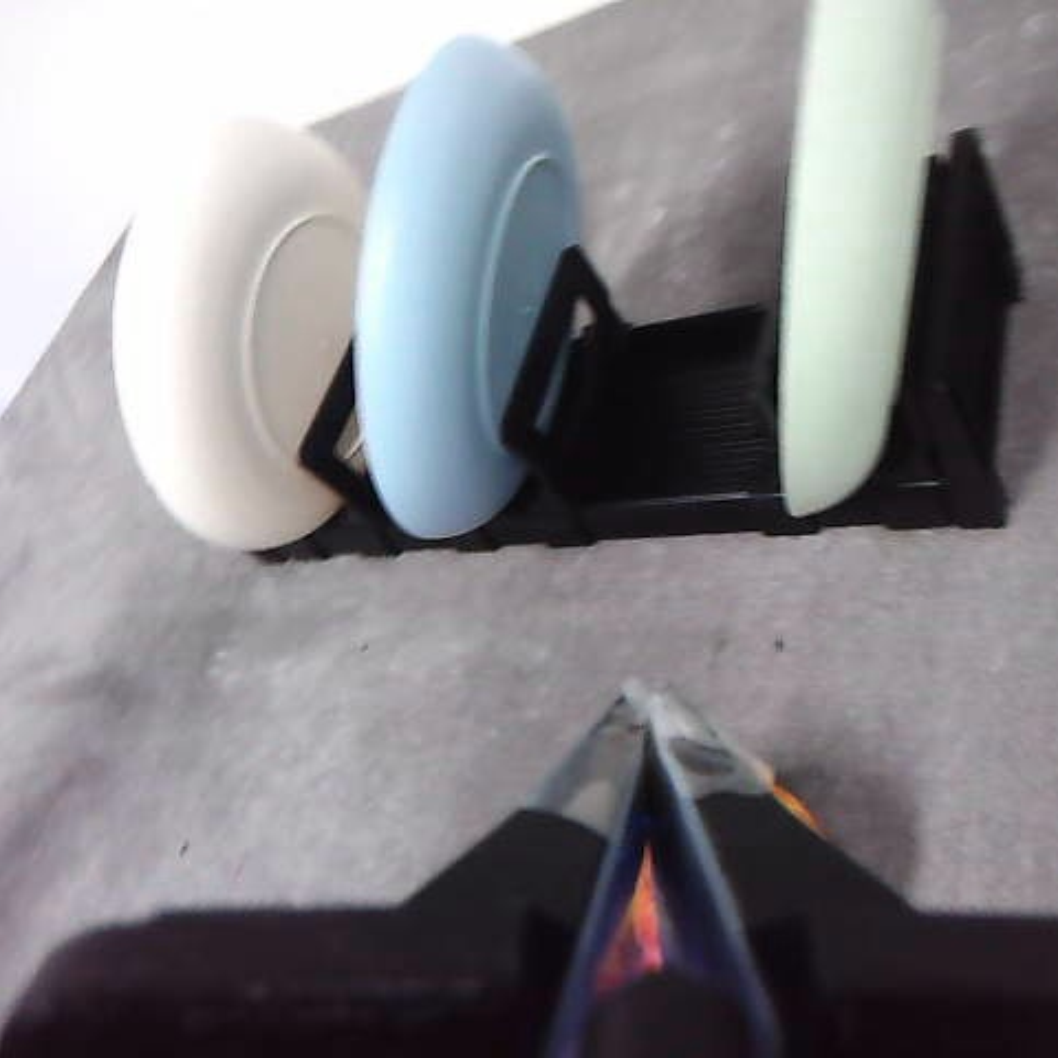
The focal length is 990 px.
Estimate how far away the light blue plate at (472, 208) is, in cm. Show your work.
Real size: about 18.1 cm
Edges: (411, 532), (509, 46)
Size in the image = sqrt((509 - 411)^2 + (532 - 46)^2) = 496 px
Depth = focal length * real size / size in the image = 990 * 18.1 / 496 = 36.1 cm
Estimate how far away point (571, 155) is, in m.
0.422
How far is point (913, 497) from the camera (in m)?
0.356
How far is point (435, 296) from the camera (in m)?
0.321
